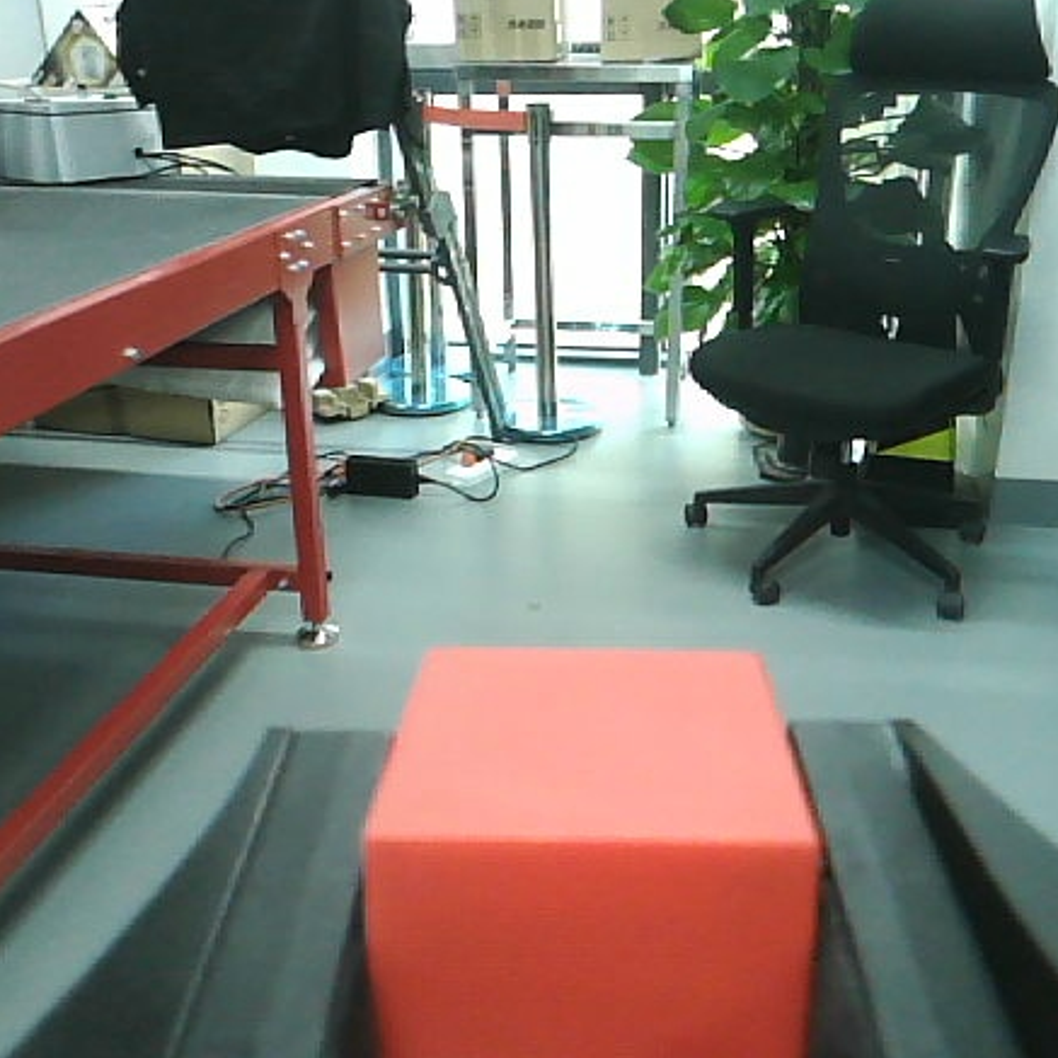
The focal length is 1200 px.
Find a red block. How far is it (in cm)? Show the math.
Position in the image: (594, 834)
Endpoints: (366, 874), (817, 874)
Size in the image = 817 − 366 = 451 px
Actual size ≈ 3.4 cm
Depth = focal length × actual size ÷ size in the image = 1200 × 3.4 ÷ 451 = 9.0 cm
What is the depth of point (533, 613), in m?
2.33
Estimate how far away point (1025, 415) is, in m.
2.74
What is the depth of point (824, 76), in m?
2.37
